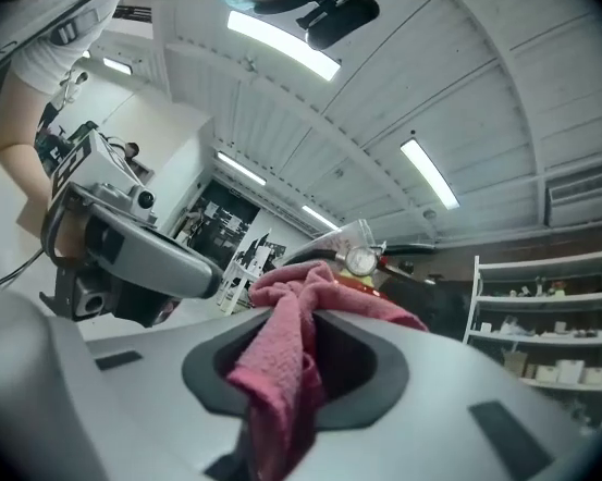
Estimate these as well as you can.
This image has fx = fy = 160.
Q1. What distance is the point at (x=349, y=116) from the camera at? Give it in feet. A rough figure will do. Digits only.
A1. 6

Q2. which one closer to camera, the point at (x=163, y=159) or the point at (x=220, y=130)?
A2. point at (x=163, y=159)

Q3. Judging by depth only, is the point at (x=345, y=171) nearer to the viewer than the point at (x=376, y=207)?
A3. yes

Q4. Tell me the distance from the viewpoint to the point at (x=413, y=122). Give it in feet. A rough figure will do. Digits only.
A4. 5

Q5. Is it more than 20 ft from the camera to the point at (x=377, y=194)?
A5. no

Q6. Please compute the straight-line distance between the point at (x=345, y=171) and the point at (x=220, y=130). Give it in feet. A rough figure will do. Digits only.
A6. 9

